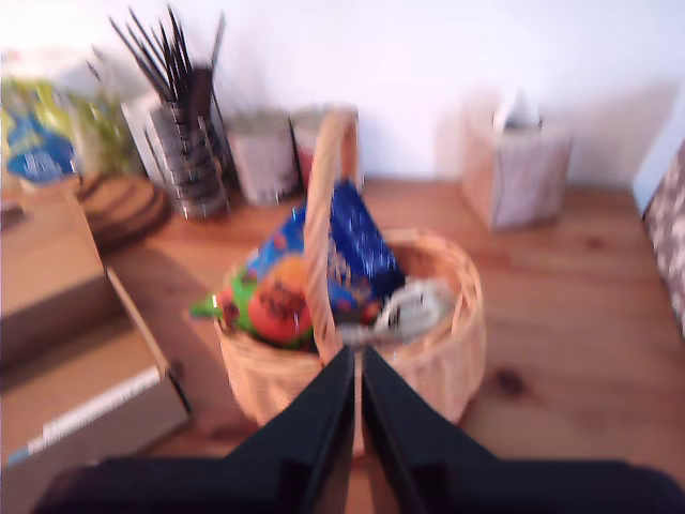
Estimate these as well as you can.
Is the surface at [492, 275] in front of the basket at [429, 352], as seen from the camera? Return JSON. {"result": false}
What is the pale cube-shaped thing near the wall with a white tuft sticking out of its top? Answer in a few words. A tissue box
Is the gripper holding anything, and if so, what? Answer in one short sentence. The gripper doesn't appear to be holding anything.
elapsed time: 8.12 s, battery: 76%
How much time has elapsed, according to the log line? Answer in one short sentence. The elapsed time is 8.12 s.
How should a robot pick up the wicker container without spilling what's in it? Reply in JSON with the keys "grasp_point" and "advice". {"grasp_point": "top of the arched handle", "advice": "Close the jaws around the handle, lift slowly straight up and keep it level so the contents don't fall out."}
